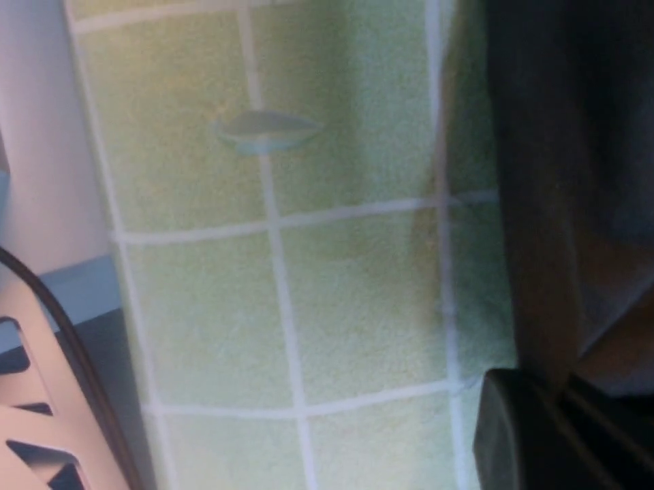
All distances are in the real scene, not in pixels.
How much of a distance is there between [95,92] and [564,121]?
0.101m

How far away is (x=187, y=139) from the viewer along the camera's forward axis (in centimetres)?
13.4

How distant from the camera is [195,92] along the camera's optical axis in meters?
0.132

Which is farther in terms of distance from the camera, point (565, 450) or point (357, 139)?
point (357, 139)

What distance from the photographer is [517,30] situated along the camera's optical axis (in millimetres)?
131

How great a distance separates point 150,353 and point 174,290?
1.8cm

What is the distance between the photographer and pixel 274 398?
0.151m

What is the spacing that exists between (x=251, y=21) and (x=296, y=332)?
0.070 metres

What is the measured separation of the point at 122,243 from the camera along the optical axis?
14.3 cm

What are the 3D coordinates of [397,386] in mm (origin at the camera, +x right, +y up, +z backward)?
(17, -35, -152)

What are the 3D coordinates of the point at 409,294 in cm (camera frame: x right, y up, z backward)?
(1.9, -1.2, -14.6)

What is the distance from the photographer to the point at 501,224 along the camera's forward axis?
142mm

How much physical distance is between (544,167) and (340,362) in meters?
0.064

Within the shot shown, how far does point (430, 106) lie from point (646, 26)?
0.048m

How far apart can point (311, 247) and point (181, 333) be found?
0.124ft

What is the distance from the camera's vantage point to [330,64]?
132 millimetres

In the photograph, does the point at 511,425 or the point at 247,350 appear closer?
the point at 511,425

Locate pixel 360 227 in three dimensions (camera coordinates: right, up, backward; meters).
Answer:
(0.008, 0.004, -0.141)

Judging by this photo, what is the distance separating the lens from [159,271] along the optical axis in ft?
0.469

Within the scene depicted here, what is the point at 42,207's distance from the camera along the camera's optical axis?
34.1 centimetres
